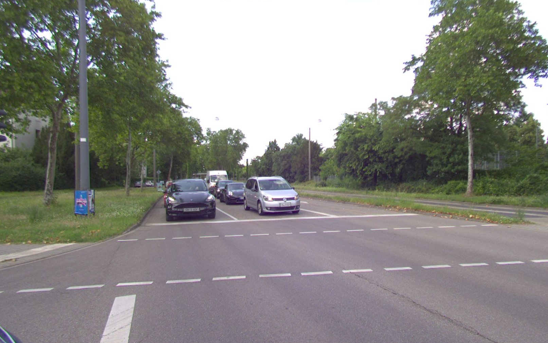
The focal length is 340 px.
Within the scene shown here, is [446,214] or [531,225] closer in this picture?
[531,225]

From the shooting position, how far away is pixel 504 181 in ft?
82.0

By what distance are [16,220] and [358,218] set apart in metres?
12.9

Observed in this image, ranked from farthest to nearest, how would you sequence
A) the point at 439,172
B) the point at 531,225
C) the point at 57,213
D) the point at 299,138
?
1. the point at 299,138
2. the point at 439,172
3. the point at 57,213
4. the point at 531,225

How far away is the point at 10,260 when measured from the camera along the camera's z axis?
22.8ft

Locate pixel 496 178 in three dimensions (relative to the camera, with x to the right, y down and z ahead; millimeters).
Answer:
(19273, 592, 28629)

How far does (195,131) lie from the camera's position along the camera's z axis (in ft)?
146

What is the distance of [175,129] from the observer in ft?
144

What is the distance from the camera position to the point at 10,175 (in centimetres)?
3820

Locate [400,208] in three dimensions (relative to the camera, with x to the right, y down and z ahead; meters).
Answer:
(5.63, 1.57, 14.79)

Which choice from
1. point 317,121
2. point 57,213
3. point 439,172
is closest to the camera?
point 57,213

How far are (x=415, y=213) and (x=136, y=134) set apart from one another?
28.1 m

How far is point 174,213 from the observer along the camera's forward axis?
12.8m

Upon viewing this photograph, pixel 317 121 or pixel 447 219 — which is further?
pixel 317 121

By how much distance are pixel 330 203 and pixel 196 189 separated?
8.89 metres

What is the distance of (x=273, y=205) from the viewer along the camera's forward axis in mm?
13639

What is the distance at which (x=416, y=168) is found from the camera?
33934 mm

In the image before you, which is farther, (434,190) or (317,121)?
(317,121)

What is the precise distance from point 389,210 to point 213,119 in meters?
25.6

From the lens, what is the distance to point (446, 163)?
27391mm

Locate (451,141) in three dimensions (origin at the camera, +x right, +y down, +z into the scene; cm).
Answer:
(1491, -241, 2790)

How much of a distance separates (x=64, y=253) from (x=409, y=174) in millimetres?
32500

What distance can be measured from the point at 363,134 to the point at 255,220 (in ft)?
77.0
